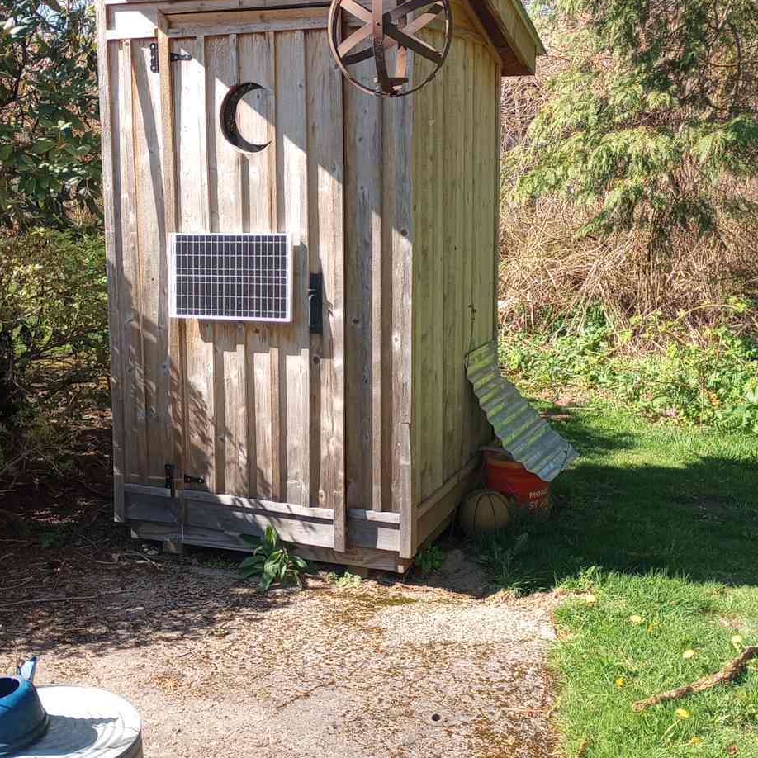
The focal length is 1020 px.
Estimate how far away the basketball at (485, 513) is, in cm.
562.1
